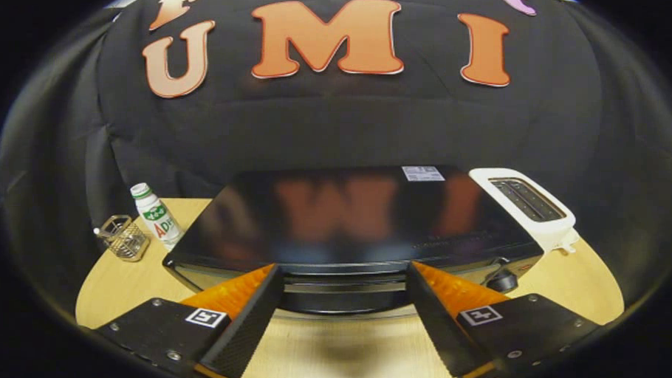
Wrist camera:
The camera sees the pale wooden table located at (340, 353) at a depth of 8.9 inches.
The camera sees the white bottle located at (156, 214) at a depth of 11.9 inches.
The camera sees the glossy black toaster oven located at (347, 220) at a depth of 9.1 inches.
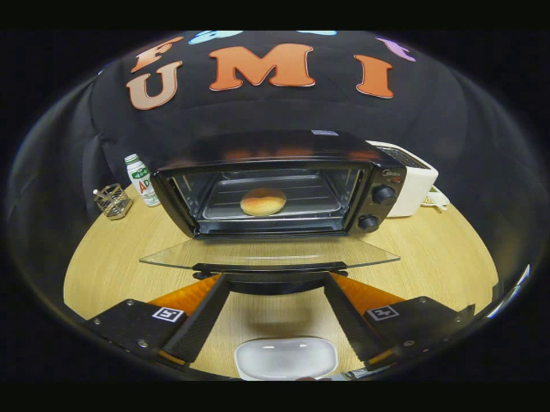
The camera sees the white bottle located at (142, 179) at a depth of 13.7 inches.
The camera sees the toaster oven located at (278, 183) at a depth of 15.4 inches.
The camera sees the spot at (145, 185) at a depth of 14.4 inches.
